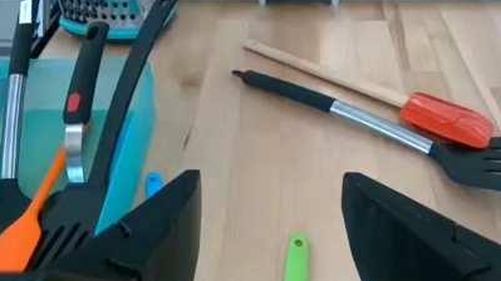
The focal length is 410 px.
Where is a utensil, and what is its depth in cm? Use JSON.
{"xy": [453, 122], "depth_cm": 40.1}
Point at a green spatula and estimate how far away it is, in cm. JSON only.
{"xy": [296, 262], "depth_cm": 32.8}
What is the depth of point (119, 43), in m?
0.557
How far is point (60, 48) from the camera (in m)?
0.560
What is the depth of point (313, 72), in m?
0.488
